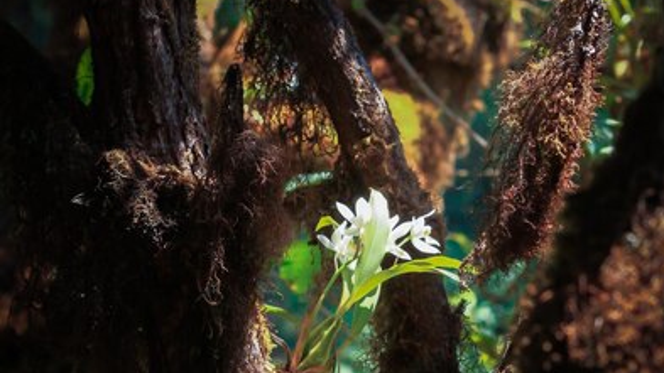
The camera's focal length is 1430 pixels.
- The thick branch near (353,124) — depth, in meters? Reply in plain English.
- The camera is separated from the thick branch near (353,124) by 1.256 meters.
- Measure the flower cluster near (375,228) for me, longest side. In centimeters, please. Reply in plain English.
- In the real world, the longest dimension of the flower cluster near (375,228) is about 9.4 centimeters.
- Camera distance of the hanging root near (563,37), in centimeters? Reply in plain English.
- The hanging root near (563,37) sits 120.7 centimeters from the camera.
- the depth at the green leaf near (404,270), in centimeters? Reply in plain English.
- From where the picture was taken, the green leaf near (404,270) is about 117.0 centimeters away.
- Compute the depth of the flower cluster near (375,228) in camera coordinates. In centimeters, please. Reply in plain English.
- The distance between the lens and the flower cluster near (375,228) is 117.2 centimeters.
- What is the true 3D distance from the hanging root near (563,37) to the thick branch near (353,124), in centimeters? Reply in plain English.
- The 3D distance between the hanging root near (563,37) and the thick branch near (353,124) comes to 19.7 centimeters.
